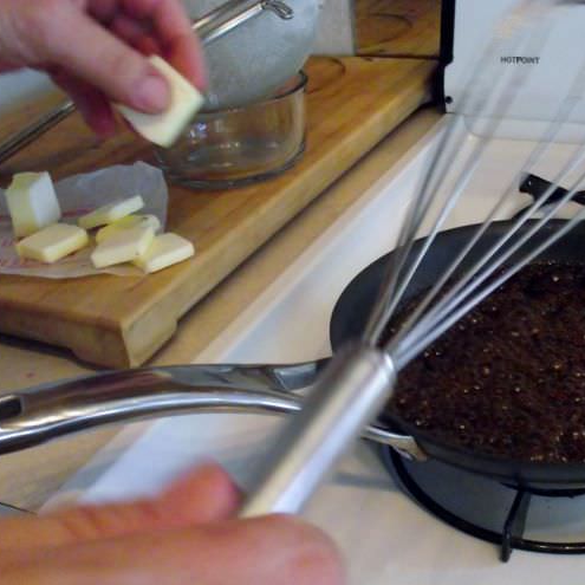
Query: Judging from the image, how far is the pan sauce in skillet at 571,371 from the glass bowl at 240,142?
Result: Approximately 311 mm
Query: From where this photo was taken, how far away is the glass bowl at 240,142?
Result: Approximately 843 mm
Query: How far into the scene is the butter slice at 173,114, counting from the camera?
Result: Approximately 630 mm
